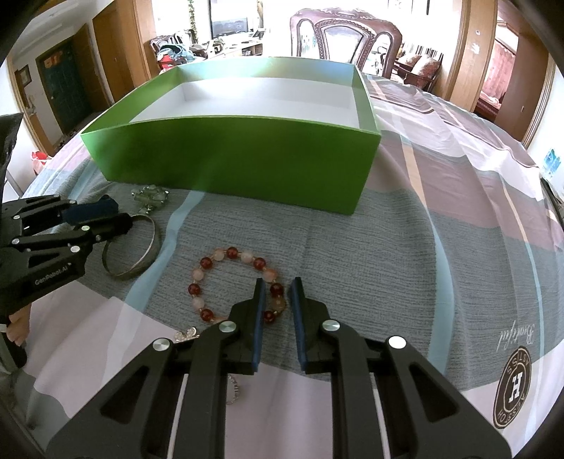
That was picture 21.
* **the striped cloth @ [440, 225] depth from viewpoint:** 154 millimetres
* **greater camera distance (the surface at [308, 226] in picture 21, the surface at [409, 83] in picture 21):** the surface at [409, 83] in picture 21
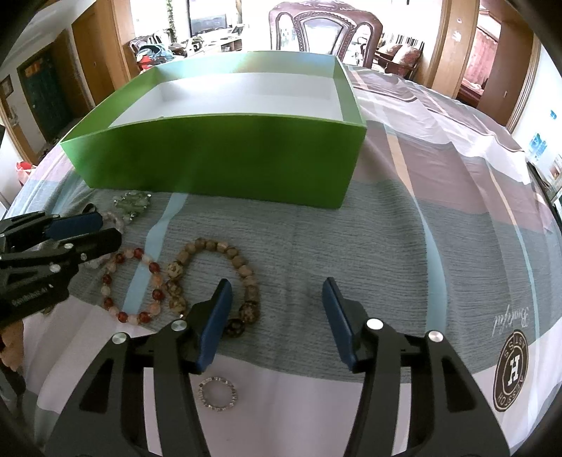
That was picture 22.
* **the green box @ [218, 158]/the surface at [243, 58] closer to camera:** the green box @ [218, 158]
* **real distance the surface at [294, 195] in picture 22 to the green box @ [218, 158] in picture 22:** 59 millimetres
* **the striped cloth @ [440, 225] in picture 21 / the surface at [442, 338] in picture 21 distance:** 99 millimetres
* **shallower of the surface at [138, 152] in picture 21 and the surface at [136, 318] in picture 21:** the surface at [136, 318] in picture 21
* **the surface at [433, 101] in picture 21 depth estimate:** 356 millimetres
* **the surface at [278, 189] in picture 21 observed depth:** 154 millimetres
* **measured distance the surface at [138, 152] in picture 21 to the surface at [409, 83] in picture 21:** 2496 millimetres
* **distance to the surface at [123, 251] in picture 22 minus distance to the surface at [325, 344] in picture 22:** 30 millimetres
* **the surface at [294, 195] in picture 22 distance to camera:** 152 millimetres
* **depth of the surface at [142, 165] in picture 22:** 141 millimetres
